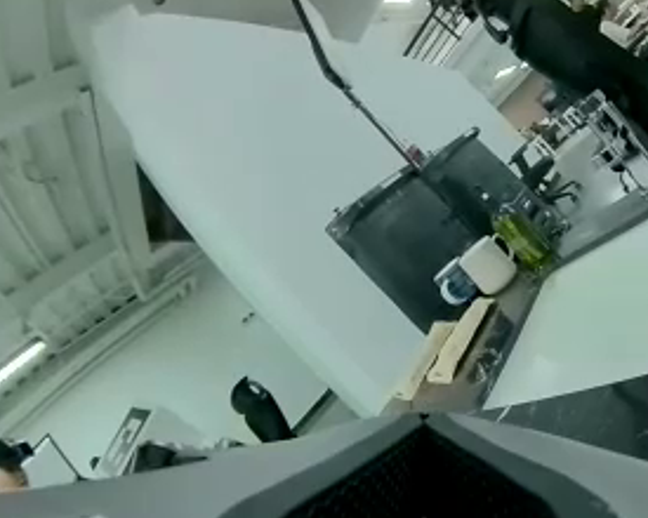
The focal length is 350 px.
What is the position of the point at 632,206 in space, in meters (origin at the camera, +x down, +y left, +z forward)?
(-0.078, -0.456, 0.400)

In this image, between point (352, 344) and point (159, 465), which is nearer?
point (159, 465)

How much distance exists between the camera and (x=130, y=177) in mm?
2499

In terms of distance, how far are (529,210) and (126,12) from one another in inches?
94.46

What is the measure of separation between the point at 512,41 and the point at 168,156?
1.228 metres

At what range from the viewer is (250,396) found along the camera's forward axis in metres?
2.129

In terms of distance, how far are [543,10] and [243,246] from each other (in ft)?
3.612

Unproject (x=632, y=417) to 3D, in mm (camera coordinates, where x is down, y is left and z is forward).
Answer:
(111, -194, 167)

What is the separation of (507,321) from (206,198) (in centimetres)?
105.1

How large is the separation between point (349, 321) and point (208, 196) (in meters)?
0.634

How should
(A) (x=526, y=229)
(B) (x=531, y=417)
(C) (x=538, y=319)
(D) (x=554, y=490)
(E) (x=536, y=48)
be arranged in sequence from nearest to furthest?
1. (D) (x=554, y=490)
2. (B) (x=531, y=417)
3. (C) (x=538, y=319)
4. (A) (x=526, y=229)
5. (E) (x=536, y=48)

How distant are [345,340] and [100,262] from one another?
2.760 metres

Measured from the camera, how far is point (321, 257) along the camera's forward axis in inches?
48.52

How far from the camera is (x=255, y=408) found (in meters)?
2.061

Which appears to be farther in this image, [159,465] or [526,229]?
[526,229]

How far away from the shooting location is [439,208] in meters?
1.557

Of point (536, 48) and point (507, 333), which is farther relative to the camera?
point (536, 48)

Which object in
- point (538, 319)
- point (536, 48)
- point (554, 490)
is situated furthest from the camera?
point (536, 48)

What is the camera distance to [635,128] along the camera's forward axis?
720 millimetres

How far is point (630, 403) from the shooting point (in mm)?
177

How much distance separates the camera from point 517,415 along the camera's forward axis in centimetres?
28.5

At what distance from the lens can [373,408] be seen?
1.135 metres

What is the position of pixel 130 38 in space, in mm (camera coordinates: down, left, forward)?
(-901, 869, 1356)
